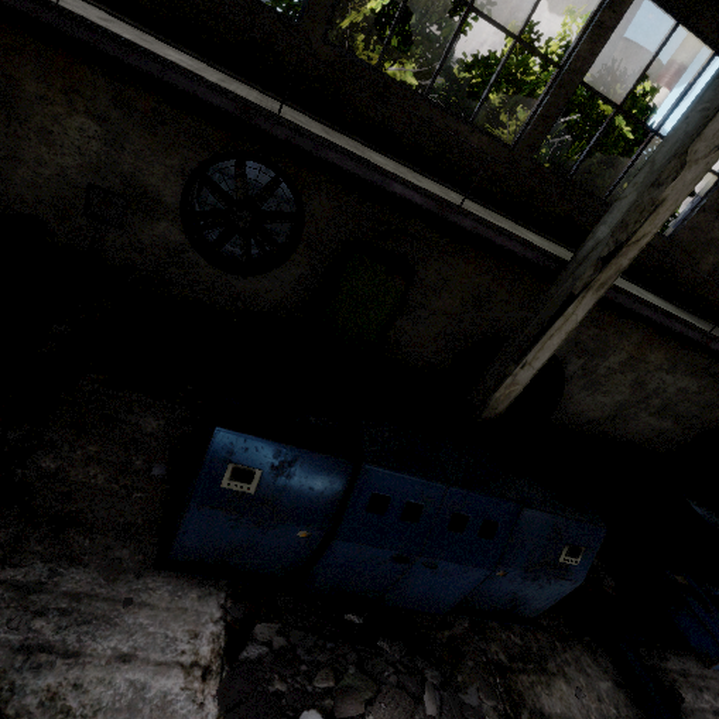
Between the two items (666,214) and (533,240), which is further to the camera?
(533,240)

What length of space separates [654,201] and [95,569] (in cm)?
768

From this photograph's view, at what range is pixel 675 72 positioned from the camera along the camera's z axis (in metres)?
79.4

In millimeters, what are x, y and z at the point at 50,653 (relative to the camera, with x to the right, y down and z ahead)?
(-2605, 2476, 3485)

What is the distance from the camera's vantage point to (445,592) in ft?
17.9

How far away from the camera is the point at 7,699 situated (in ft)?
10.3

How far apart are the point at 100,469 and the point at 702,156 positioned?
316 inches

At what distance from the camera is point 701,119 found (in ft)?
18.7

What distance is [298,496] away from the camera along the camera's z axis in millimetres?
4462

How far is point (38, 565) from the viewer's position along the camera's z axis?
13.0 feet

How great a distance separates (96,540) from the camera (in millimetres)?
4403

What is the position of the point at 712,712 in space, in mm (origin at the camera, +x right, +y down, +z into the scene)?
(5089, 5149, 6677)

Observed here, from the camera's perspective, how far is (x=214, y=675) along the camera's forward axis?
3.94 metres

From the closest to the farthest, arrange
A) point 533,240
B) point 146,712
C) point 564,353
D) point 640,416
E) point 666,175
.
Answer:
point 146,712 → point 666,175 → point 533,240 → point 564,353 → point 640,416

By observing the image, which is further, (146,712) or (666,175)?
(666,175)

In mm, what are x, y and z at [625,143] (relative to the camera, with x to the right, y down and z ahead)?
(9887, -8043, 18290)

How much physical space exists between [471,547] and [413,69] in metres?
12.5

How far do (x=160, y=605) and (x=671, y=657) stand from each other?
25.7ft

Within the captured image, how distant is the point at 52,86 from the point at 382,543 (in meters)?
8.04

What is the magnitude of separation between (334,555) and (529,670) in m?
3.20

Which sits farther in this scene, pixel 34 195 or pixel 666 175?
pixel 34 195

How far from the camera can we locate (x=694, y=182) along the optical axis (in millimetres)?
5985

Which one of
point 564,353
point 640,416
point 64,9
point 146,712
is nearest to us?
point 146,712
